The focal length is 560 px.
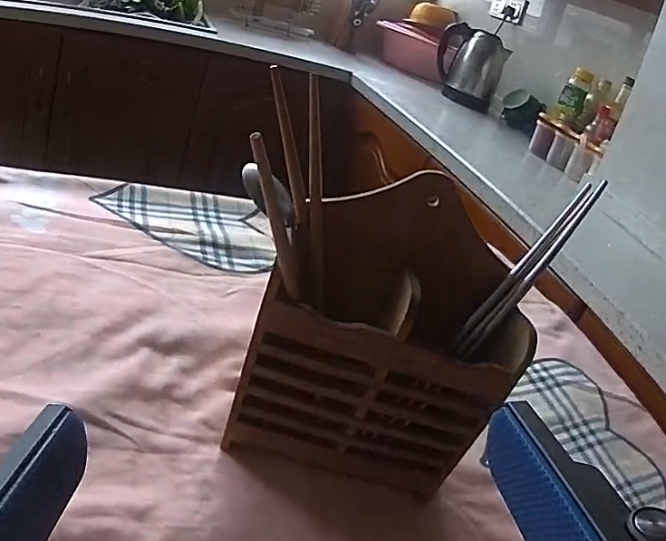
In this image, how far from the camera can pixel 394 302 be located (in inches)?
12.20

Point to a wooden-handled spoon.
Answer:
(267, 203)

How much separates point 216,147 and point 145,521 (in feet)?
3.928

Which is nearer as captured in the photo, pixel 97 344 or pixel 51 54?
pixel 97 344

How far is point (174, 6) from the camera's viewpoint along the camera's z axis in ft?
4.274

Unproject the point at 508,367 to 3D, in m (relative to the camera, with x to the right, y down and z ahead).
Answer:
(0.097, 0.053, 0.293)

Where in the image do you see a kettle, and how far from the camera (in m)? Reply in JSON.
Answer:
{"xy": [475, 64], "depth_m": 1.450}

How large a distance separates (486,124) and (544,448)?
4.399 ft

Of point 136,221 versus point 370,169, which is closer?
point 136,221

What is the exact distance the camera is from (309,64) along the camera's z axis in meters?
1.302

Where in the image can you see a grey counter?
(489, 130)

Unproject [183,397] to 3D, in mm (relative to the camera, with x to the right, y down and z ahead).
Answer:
(-96, 83, 347)

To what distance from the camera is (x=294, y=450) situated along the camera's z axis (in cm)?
32.3

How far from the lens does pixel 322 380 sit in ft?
0.967

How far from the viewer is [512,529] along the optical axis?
33.6 centimetres

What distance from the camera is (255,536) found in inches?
10.89

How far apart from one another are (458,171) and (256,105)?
612 millimetres

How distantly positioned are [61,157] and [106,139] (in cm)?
12.5

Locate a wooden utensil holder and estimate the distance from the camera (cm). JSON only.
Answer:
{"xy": [375, 393], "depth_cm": 29.7}

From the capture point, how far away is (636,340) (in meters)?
0.563

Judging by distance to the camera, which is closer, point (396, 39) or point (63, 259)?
point (63, 259)
